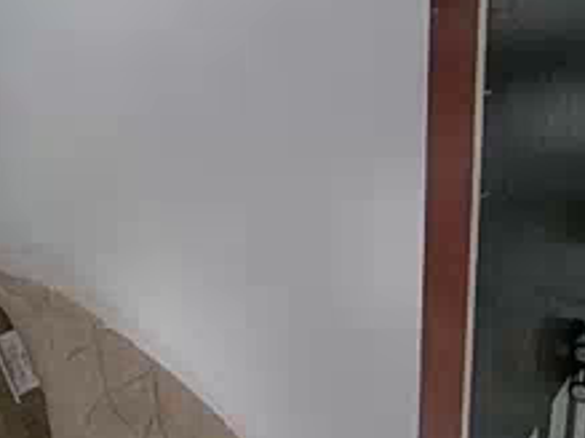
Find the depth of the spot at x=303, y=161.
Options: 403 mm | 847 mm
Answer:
403 mm
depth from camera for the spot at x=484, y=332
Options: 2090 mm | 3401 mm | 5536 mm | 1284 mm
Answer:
3401 mm
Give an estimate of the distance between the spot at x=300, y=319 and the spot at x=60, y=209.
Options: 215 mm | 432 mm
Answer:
215 mm
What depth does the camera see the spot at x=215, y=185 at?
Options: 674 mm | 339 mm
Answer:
339 mm
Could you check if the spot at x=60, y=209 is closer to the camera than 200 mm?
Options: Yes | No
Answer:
No
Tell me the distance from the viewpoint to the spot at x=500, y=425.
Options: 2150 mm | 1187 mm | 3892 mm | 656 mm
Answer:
3892 mm
